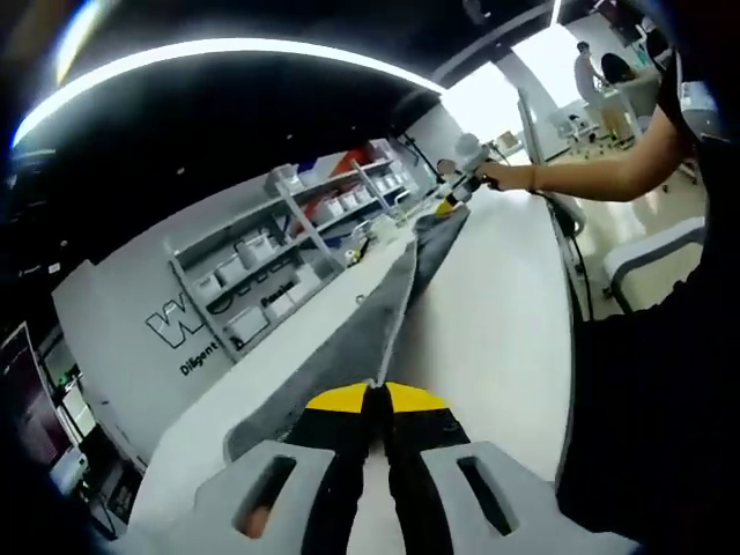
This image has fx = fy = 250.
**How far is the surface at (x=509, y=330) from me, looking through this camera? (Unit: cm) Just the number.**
15.0

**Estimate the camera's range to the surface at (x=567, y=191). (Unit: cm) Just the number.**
31.6

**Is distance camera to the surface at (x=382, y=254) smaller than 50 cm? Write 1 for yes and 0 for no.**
0

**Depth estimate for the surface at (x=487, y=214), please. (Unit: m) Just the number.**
0.472

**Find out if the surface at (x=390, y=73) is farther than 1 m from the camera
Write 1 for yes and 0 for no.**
1

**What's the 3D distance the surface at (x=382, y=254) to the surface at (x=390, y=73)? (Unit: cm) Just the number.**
335.9

